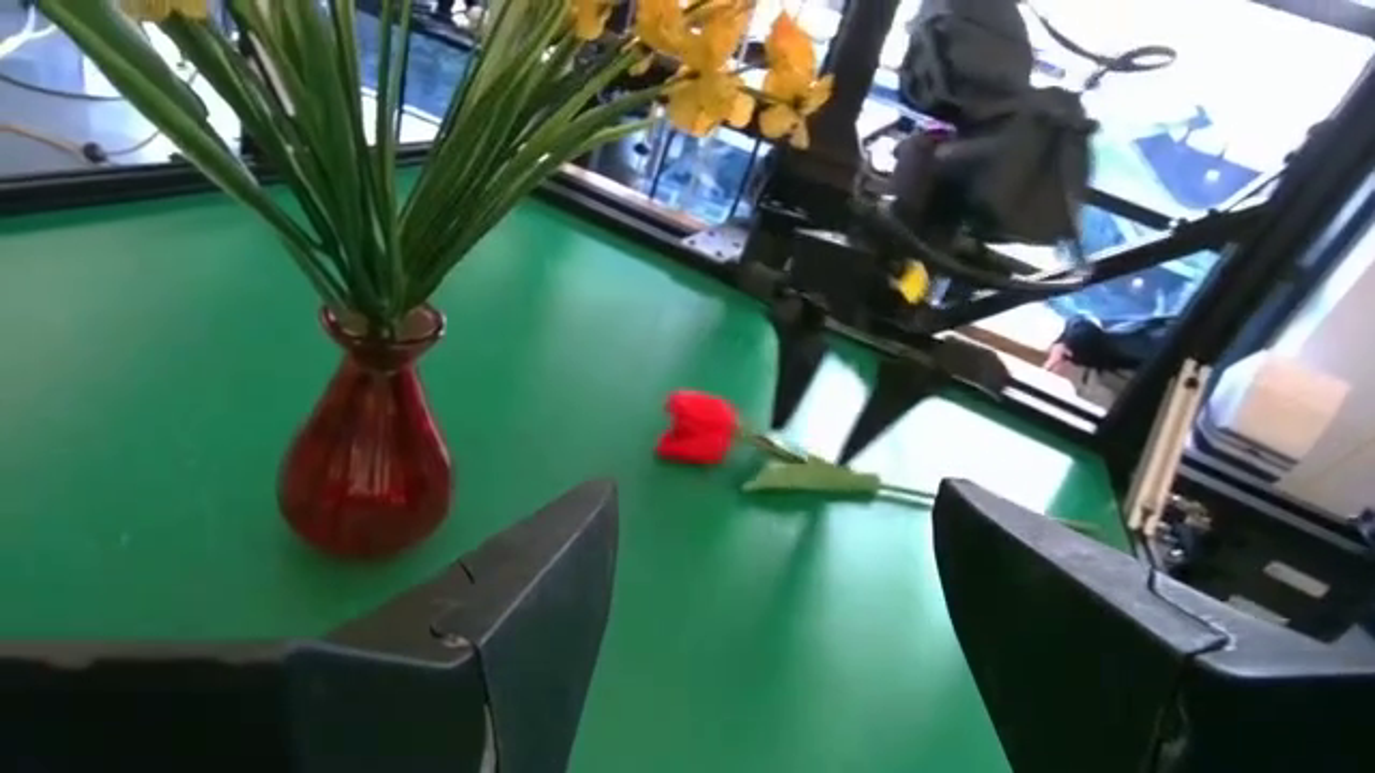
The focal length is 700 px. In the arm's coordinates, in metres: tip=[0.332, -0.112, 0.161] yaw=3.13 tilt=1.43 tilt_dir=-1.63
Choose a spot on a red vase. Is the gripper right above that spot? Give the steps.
Red vase: pixel (370, 449)
Spot straight below the gripper: below the picture
Error right in the picture ~ -0.103 m
Error up in the picture ~ 0.140 m
Picture right, in the arm's axes = (cos(yaw), sin(yaw)) = (cos(3.13), sin(3.13)) = (-1.000, 0.012)
Picture up, in the arm's axes = (-sin(yaw), cos(yaw)) = (-0.012, -1.000)
Move = error right * picture right + error up * picture up = -0.103 * (-1.000, 0.012) + 0.140 * (-0.012, -1.000) = (0.101, -0.141) m
Goal = tip + move = (0.332, -0.112) + (0.101, -0.141) = (0.433, -0.253) m
Distance to move = sqrt(0.101**2 + (-0.141)**2) = 0.173 m
Lined up (within 0.02 m)? 0.173 >= 0.02, so no
